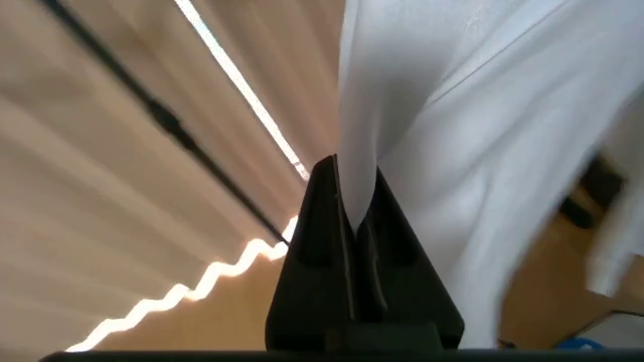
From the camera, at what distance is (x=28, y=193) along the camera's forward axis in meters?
0.779

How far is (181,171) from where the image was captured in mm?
880

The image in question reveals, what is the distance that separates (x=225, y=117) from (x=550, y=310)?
993 mm

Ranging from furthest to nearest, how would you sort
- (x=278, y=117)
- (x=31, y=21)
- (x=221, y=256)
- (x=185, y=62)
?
1. (x=221, y=256)
2. (x=278, y=117)
3. (x=185, y=62)
4. (x=31, y=21)

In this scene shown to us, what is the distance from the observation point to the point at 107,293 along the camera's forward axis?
3.743 ft

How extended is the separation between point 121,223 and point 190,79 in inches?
19.78

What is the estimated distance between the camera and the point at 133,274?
1108mm

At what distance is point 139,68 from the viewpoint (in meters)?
0.696

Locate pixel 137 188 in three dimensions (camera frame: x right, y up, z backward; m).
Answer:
(-0.487, -0.020, -0.868)

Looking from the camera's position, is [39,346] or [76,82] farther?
[39,346]

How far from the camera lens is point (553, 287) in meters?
0.889

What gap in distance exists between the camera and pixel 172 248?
43.06 inches

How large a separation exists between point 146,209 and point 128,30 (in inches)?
19.35

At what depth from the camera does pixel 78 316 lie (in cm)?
118.6

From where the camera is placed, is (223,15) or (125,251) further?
(125,251)

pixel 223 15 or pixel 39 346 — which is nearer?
pixel 223 15

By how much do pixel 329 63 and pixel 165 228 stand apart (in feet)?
2.287

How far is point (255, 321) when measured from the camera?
114.2 centimetres

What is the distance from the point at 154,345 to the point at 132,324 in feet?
0.559

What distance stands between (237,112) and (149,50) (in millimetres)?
229

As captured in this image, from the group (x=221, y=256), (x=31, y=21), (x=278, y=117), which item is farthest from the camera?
(x=221, y=256)

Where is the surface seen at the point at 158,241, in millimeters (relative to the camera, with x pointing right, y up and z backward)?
(-519, -196, -1047)

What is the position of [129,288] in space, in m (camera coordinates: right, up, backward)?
(-0.679, -0.382, -1.157)
